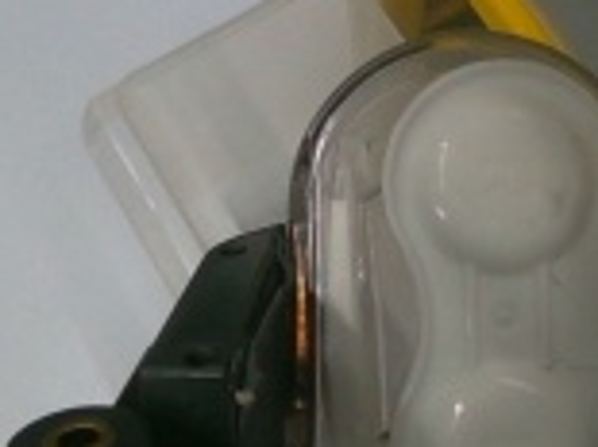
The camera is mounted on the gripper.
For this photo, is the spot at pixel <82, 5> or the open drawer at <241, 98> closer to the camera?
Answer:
The open drawer at <241, 98>
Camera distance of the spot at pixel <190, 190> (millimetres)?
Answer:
230 mm
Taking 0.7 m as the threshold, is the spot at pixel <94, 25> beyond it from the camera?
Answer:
No
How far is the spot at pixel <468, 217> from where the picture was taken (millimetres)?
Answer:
82 mm
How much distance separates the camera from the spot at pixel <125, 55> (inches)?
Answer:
13.0 in
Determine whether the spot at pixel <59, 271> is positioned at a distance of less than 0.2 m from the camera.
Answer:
No
